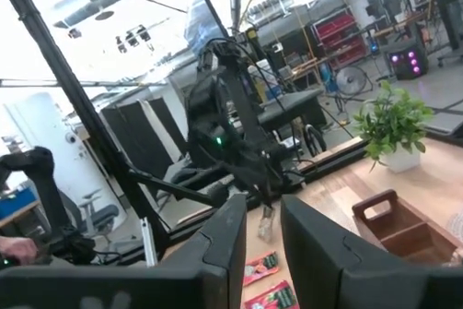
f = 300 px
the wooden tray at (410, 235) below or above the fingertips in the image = below
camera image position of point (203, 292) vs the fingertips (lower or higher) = lower
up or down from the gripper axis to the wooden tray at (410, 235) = down
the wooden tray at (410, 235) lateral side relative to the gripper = right
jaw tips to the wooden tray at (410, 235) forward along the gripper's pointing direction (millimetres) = 229
